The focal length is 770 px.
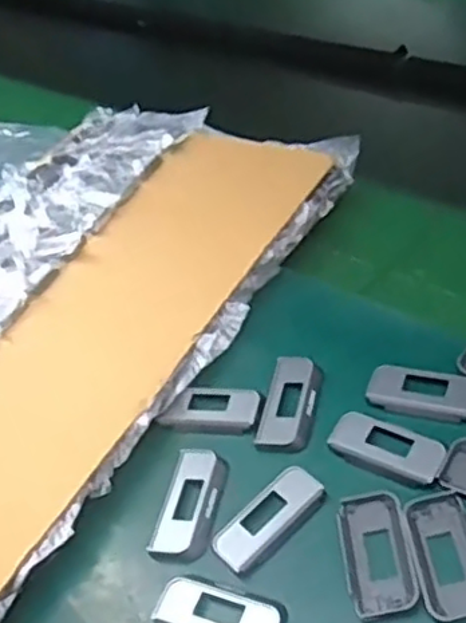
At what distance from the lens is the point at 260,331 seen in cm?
58.6

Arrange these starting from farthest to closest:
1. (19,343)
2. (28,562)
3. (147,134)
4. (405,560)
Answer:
1. (147,134)
2. (19,343)
3. (28,562)
4. (405,560)

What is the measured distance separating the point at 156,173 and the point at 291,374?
27.9cm

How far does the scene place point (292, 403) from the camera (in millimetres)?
528

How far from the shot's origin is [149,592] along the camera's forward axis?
0.461m

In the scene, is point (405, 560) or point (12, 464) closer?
point (405, 560)

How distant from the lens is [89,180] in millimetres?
730

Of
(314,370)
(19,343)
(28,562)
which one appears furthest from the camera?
(19,343)

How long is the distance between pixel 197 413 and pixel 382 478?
0.467 feet

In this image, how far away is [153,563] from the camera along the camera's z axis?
18.62 inches

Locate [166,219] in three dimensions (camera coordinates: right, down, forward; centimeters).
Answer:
(-5.7, -8.1, 69.6)

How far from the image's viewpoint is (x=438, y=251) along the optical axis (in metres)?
0.620

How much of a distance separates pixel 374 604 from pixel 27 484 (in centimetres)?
26.2

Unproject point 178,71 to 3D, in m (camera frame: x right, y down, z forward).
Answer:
(-0.087, -0.402, 1.337)

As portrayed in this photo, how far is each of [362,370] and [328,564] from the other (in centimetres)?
14.8

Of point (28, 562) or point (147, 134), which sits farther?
point (147, 134)

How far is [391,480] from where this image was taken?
1.530 ft

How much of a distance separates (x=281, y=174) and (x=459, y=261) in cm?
18.6

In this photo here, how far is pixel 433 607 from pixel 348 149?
420 mm

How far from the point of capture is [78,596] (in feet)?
1.556

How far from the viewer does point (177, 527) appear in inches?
19.14

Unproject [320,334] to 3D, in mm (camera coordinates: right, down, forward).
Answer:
(68, 18, 581)
